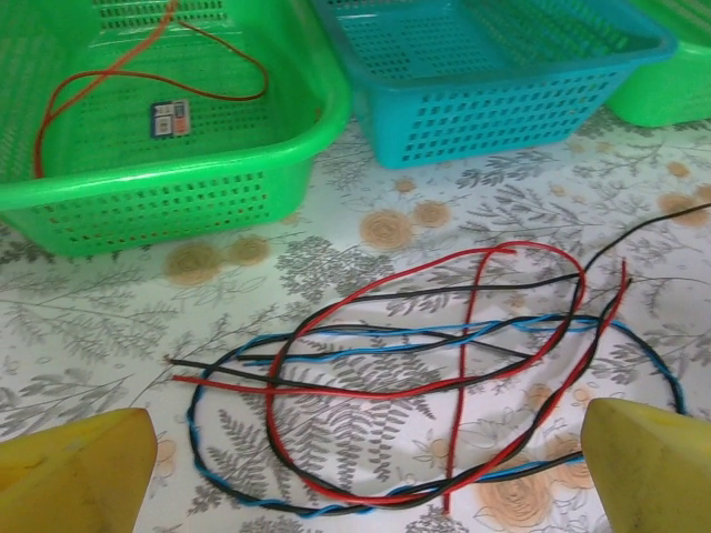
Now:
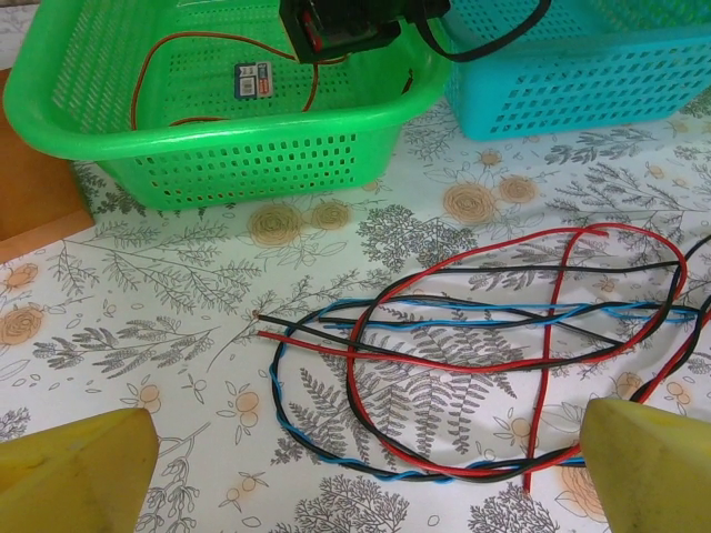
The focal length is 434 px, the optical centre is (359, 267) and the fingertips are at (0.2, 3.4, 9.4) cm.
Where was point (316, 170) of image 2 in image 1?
[229, 208]
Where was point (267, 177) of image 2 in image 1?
[184, 216]
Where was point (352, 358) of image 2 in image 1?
[272, 394]
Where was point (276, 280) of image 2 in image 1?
[194, 320]
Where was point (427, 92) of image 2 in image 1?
[326, 129]
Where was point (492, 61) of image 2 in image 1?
[395, 95]
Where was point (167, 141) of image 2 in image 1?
[77, 187]
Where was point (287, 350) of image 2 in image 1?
[204, 392]
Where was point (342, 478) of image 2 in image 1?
[263, 520]
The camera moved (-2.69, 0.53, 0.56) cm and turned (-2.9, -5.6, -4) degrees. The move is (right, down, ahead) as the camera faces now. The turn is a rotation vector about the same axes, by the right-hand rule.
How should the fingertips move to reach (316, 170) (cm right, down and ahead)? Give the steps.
In image 1: (229, 208)
Lens distortion: small
Corrected for the turn = (229, 208) rotated by (2.9, 5.6, 4) degrees = (278, 180)
Disparity in x = 278 - 316 = -38 px
Pixels from centre = 278 - 359 = -81 px
Depth = (focal length * move right - pixels from centre * move ahead) / disparity = (434 * (-2.69) - (-81) * 0.56) / (-38) = (-1167.46 - (-45.36)) / (-38) = -1122.1 / (-38) = 29.5 cm
Right of the camera = (x - centre x) * depth / focal length = (316 - 359) * 29.5 / 434 = -2.9 cm
Down from the camera = (y - centre y) * depth / focal length = (170 - 267) * 29.5 / 434 = -6.6 cm
Offset = (right, down, depth) - fingertips = (-2.9, -6.6, 29.5) - (0.2, 3.4, 9.4) = (-3.1, -10.0, 20.1) cm
Between the fingers? no
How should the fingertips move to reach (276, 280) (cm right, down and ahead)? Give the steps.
In image 1: (194, 320)
Lens distortion: small
Corrected for the turn = (194, 320) rotated by (2.9, 5.6, 4) degrees = (239, 287)
Disparity in x = 239 - 276 = -37 px
Pixels from centre = 239 - 359 = -120 px
Depth = (focal length * move right - pixels from centre * move ahead) / disparity = (434 * (-2.69) - (-120) * 0.56) / (-37) = (-1167.46 - (-67.2)) / (-37) = -1100.26 / (-37) = 29.7 cm
Right of the camera = (x - centre x) * depth / focal length = (276 - 359) * 29.7 / 434 = -5.7 cm
Down from the camera = (y - centre y) * depth / focal length = (280 - 267) * 29.7 / 434 = 0.9 cm
Offset = (right, down, depth) - fingertips = (-5.7, 0.9, 29.7) - (0.2, 3.4, 9.4) = (-5.9, -2.5, 20.3) cm
Between the fingers? no
